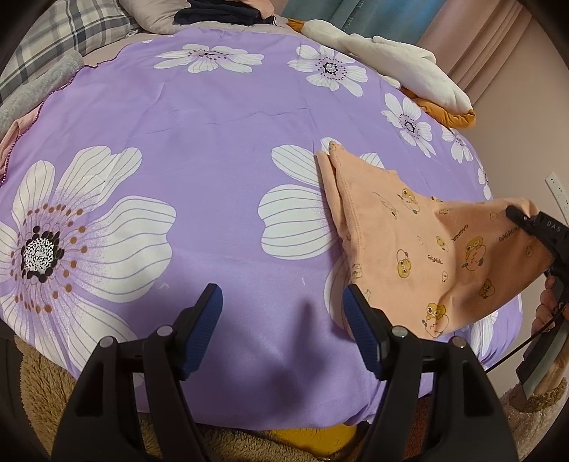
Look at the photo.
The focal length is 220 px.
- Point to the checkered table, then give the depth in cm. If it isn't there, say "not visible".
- not visible
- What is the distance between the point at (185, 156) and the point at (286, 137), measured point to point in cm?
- The distance is about 13.0 cm.
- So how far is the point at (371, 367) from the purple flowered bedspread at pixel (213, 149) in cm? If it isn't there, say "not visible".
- Just about 21.7 cm.
